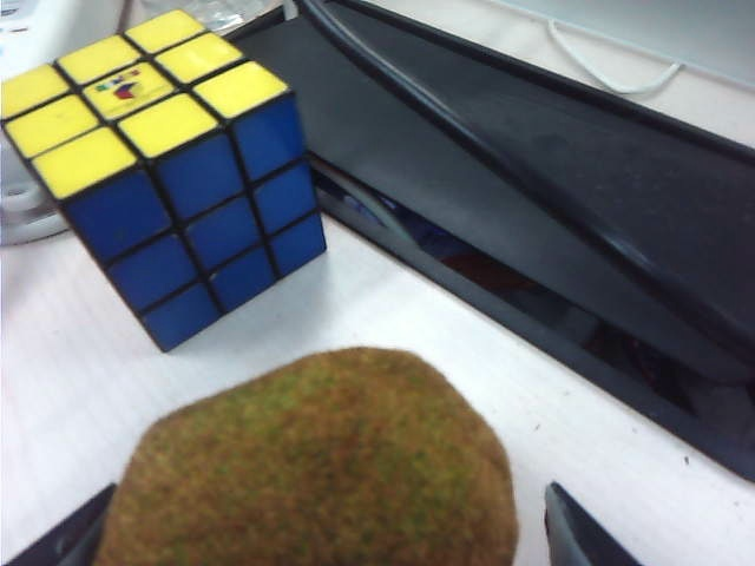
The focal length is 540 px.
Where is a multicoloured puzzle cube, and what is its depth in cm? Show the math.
Position in the image: (172, 172)
Edges: (71, 226), (287, 87)
Span in the image = √((287 - 71)² + (226 - 87)²) = 257 px
Physical span ≈ 5.5 cm
Distance from the camera = focal length · physical span / span in the image = 540 · 5.5 / 257 = 11.6 cm
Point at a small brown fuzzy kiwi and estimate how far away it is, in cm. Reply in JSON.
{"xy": [314, 465], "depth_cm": 7.8}
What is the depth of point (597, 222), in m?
0.12
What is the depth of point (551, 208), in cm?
12.1
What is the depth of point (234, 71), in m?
0.13
